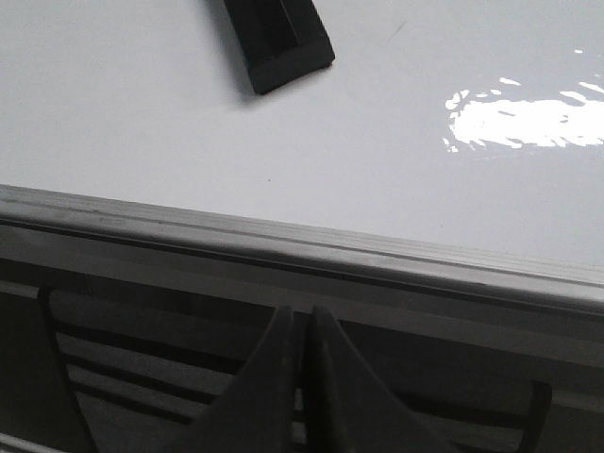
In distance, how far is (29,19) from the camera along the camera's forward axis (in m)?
0.348

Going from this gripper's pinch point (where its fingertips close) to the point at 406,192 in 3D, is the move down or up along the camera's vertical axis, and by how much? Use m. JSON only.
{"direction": "up", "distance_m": 0.041}

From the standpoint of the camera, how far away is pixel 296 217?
269mm

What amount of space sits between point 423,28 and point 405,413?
25.9 centimetres

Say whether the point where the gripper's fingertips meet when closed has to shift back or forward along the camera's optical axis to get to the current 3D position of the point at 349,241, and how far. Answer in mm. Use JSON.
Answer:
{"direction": "forward", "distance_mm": 139}

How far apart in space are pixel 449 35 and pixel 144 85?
19.6cm

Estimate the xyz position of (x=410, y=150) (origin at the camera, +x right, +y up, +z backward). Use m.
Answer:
(0.061, 0.033, -0.266)

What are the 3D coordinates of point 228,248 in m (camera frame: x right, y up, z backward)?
(-0.042, -0.023, -0.265)

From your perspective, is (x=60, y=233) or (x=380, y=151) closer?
(x=380, y=151)

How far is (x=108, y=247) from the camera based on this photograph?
0.297 m

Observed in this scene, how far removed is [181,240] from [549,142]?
0.692 ft

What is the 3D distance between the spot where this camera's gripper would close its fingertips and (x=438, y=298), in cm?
15.3

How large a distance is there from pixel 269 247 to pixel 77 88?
18.3cm

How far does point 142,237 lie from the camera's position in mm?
277

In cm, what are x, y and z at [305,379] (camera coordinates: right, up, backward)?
(0.1, -3.9, -10.5)

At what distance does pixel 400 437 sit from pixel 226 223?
21.6 cm

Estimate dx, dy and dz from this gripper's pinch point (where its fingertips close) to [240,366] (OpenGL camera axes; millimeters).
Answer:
(-50, -94, -259)

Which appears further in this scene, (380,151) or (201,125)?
(201,125)

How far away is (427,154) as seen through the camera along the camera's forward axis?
26.3 cm

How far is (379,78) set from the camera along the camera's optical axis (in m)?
0.280

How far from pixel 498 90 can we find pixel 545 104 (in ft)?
0.083

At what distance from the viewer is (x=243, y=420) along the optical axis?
0.221 ft

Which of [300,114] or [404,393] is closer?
[300,114]

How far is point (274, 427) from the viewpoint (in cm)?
6.5

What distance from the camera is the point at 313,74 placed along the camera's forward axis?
291mm

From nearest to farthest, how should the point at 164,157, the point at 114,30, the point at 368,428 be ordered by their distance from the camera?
the point at 368,428
the point at 164,157
the point at 114,30

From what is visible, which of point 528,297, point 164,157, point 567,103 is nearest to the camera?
point 528,297
